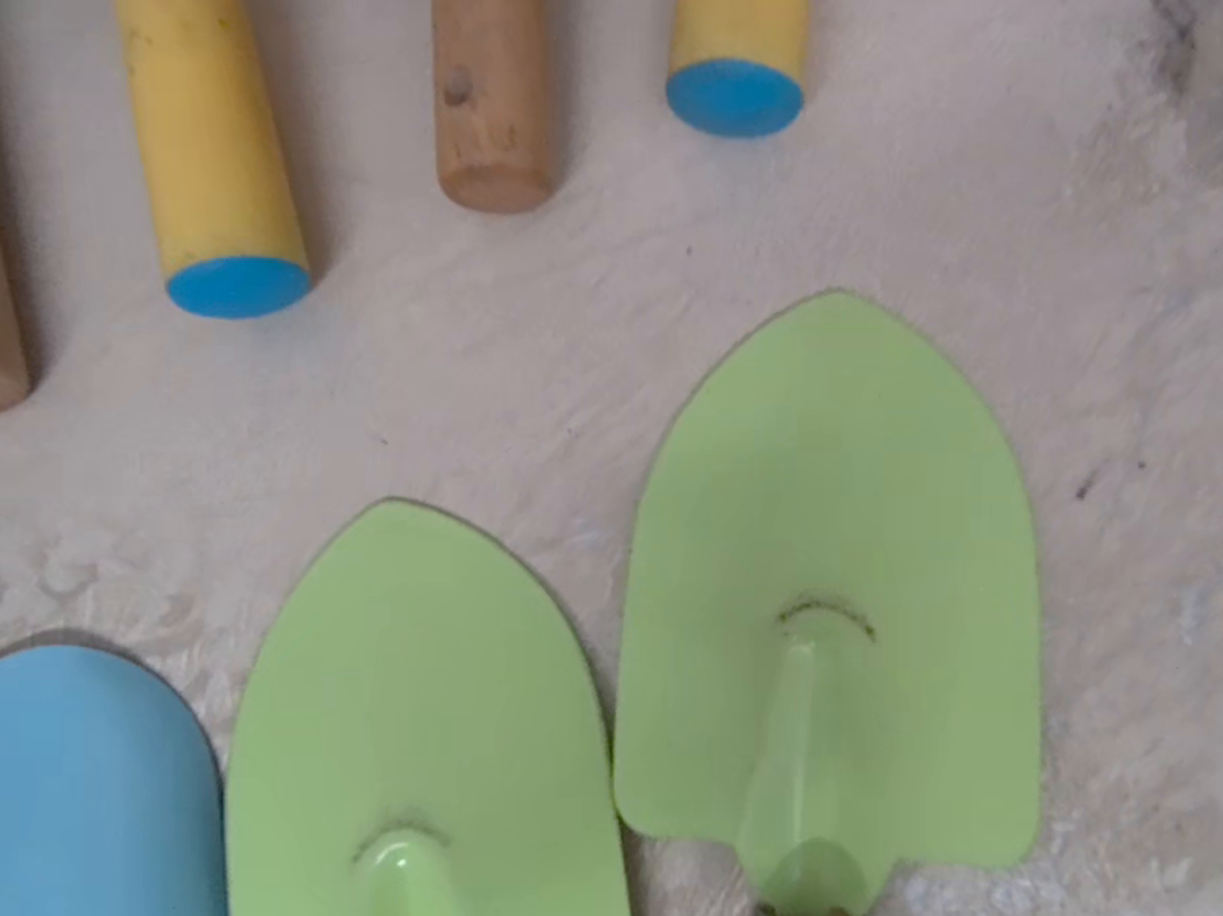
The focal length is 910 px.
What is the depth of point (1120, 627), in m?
0.16
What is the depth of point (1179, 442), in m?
0.17
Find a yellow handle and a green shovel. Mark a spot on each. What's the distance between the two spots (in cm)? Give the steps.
Yellow handle: pixel (229, 230), depth: about 16.7 cm
Green shovel: pixel (833, 692), depth: about 14.9 cm
Offset across the image: about 13.2 cm
Depth offset = 16.7 - 14.9 = 1.8 cm
Distance = sqrt(offset across the image^2 + depth offset^2) = sqrt(13.2^2 + 1.8^2) = 13.3 cm
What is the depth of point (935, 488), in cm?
16.6
